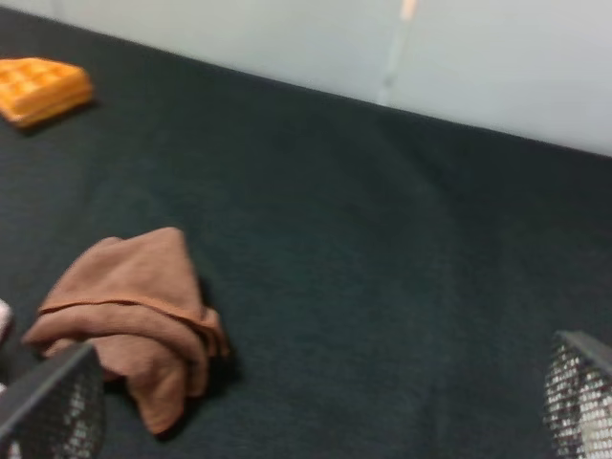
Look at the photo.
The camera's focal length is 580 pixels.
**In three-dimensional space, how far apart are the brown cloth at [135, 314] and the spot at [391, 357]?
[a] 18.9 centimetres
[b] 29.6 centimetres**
a

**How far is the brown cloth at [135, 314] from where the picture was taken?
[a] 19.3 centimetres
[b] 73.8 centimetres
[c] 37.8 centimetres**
c

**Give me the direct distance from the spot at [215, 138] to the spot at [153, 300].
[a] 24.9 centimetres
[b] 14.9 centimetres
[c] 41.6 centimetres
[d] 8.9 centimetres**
a

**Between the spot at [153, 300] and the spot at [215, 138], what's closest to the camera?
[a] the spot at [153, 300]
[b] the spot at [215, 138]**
a

